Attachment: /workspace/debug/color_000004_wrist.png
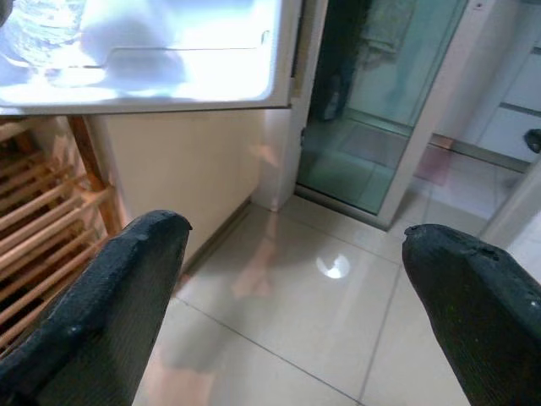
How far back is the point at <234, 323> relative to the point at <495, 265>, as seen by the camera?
85.7 centimetres
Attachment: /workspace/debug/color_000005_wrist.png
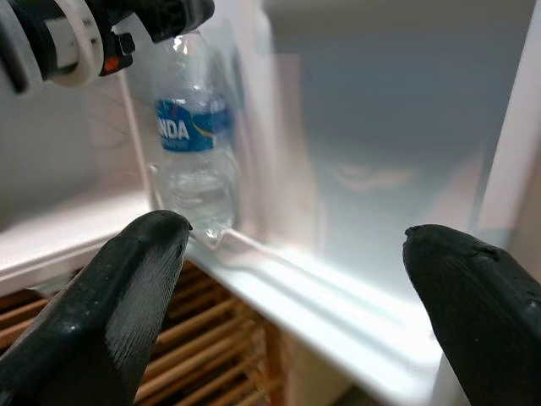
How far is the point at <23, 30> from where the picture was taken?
17.3 centimetres
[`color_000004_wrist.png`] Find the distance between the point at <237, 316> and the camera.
94.0 centimetres
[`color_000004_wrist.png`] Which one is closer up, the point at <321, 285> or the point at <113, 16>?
the point at <113, 16>
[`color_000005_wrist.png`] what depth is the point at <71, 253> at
43.9 centimetres
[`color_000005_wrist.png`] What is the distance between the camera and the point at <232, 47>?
31.2 centimetres
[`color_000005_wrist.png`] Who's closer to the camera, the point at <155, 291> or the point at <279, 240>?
the point at <155, 291>
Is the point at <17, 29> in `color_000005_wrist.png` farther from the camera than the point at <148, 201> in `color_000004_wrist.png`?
no
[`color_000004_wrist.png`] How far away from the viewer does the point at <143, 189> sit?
70.3 centimetres
